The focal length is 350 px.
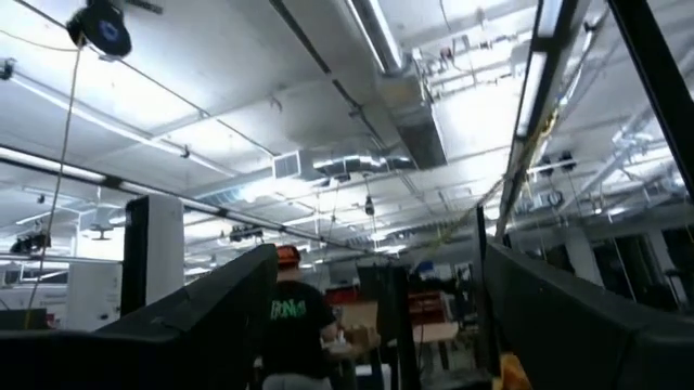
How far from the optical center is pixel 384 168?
421.4 centimetres

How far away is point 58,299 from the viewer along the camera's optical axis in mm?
4756

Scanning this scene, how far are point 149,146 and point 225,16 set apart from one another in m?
2.026

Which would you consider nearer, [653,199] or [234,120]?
[234,120]

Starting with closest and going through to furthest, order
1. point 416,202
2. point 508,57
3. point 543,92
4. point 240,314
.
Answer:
point 240,314
point 543,92
point 508,57
point 416,202

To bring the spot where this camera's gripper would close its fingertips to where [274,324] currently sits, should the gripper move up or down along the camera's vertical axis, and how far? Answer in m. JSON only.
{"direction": "down", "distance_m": 0.676}

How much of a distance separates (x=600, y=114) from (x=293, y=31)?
11.310ft

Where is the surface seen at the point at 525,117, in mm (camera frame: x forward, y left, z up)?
(2552, -1281, 592)

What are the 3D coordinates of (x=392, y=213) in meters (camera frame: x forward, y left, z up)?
(5.689, -0.676, -0.251)

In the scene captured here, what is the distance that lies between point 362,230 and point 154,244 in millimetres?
4724

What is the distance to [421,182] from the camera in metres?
5.027

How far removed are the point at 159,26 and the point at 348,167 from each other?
2.235 meters

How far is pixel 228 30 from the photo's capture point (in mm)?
2464

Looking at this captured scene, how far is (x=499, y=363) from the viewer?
90.1cm

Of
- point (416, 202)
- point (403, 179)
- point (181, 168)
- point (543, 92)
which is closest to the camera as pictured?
point (543, 92)

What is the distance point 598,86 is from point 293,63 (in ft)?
9.587

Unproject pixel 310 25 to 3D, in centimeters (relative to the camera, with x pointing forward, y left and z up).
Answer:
(248.9, 28.1, 123.3)

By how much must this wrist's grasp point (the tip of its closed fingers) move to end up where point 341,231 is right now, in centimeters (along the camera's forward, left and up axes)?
(552.0, 15.6, -50.7)

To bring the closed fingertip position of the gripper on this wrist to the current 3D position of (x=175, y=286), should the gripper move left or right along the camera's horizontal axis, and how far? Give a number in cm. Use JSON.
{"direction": "left", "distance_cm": 51.5}

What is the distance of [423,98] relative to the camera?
2885mm

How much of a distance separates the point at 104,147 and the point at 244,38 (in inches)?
88.52

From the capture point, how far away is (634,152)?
4320 millimetres

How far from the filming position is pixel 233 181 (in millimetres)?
4399

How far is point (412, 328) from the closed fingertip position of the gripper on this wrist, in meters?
0.958

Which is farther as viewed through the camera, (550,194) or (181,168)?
(550,194)

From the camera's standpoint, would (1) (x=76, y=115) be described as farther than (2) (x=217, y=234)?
No

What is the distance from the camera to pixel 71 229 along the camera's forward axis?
490.0 centimetres
